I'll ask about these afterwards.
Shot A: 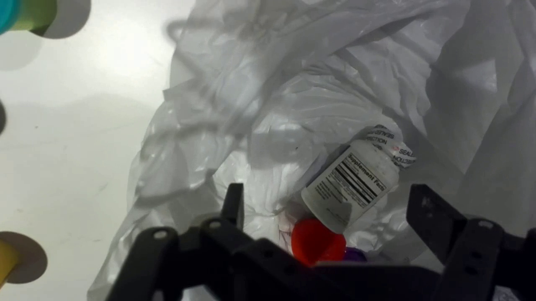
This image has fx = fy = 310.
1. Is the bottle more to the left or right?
right
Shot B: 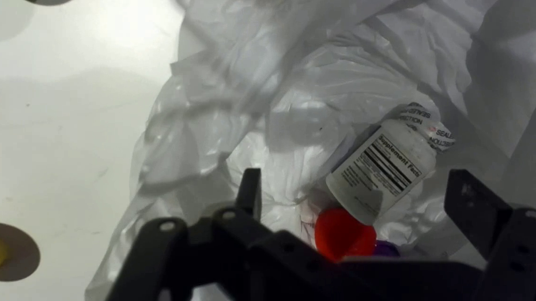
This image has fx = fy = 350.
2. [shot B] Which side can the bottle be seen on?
right
